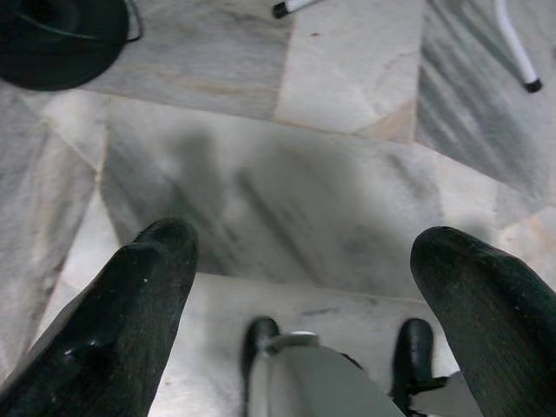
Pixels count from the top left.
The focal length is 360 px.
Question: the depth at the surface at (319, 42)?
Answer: 76.1 cm.

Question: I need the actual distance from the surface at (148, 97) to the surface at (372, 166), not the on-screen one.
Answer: 46.2 cm.

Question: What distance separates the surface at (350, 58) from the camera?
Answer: 76.1 cm.

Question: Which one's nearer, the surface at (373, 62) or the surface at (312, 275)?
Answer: The surface at (312, 275).

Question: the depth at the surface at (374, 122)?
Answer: 73.6 cm.

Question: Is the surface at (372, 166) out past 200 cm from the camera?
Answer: No.

